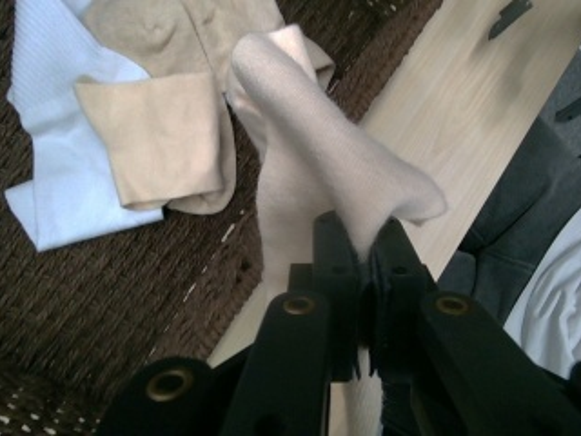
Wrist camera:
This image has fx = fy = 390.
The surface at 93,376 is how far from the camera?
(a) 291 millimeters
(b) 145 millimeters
a
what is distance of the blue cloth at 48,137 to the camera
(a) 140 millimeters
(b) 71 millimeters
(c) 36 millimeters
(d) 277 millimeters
d
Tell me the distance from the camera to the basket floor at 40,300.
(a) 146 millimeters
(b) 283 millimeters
b
